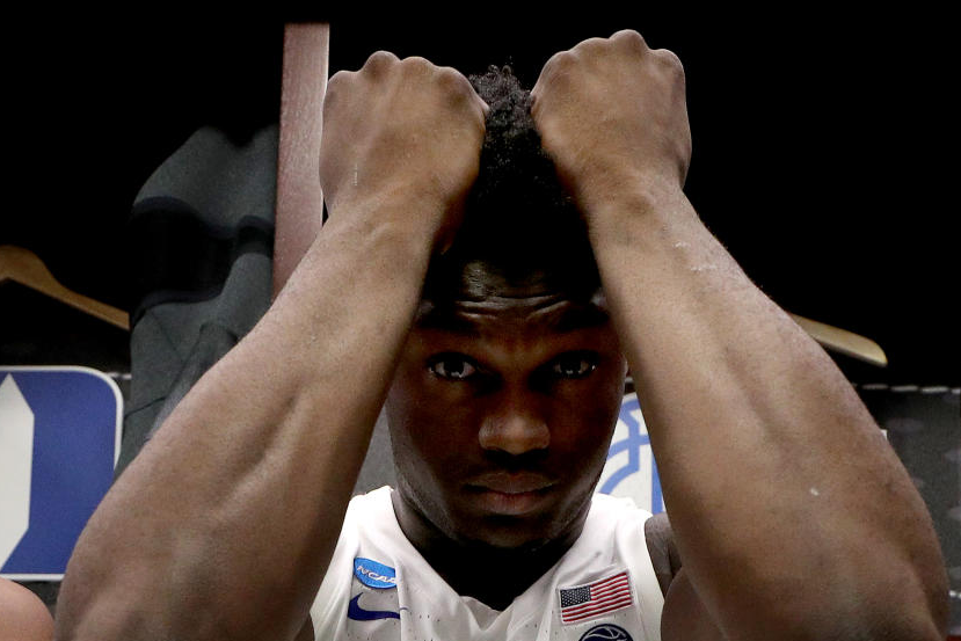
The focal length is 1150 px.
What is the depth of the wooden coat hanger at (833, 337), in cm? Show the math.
Edges: (796, 323), (885, 354)
Physical size ≈ 16.3 cm
Apparent size = √((885 - 796)² + (354 - 323)²) = 94 px
Depth = focal length × physical size / apparent size = 1150 × 16.3 / 94 = 199.4 cm
